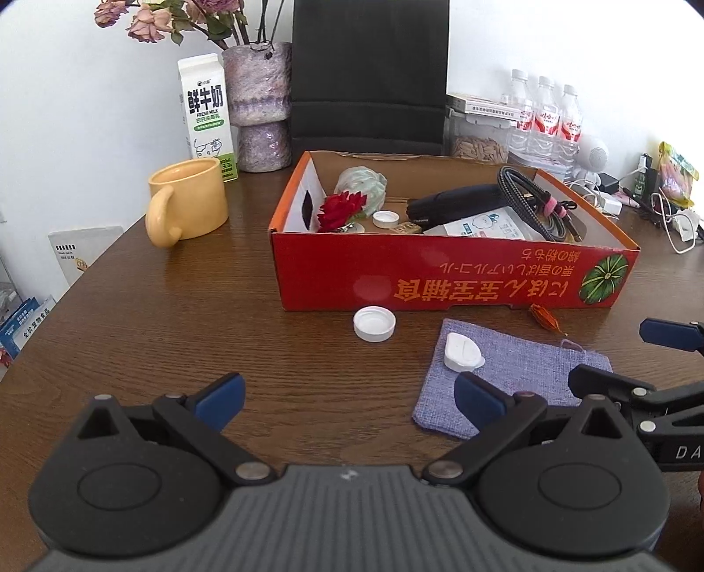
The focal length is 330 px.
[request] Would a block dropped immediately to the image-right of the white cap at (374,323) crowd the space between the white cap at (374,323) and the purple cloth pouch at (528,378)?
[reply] yes
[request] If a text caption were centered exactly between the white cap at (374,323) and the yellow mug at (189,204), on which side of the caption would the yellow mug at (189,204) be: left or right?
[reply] left
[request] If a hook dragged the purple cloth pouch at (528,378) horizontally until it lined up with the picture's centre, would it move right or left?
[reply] left
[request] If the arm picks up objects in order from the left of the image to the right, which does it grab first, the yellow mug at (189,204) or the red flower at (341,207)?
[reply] the yellow mug
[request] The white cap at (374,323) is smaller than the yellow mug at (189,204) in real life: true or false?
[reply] true
